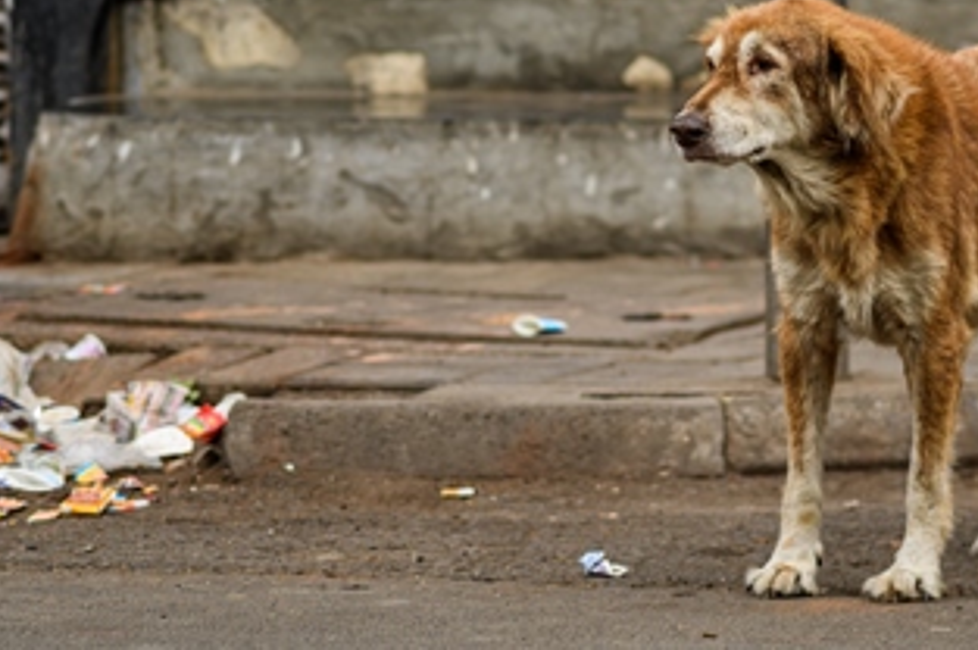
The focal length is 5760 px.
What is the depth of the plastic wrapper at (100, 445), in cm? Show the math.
Edge pixels: (61, 464), (160, 463)
Physical size ≈ 26.0 cm
Size in the image = √((160 − 61)² + (464 − 463)²) = 99 px
Distance from the camera = focal length × physical size ÷ size in the image = 5760 × 26.0 ÷ 99 = 1512.7 cm
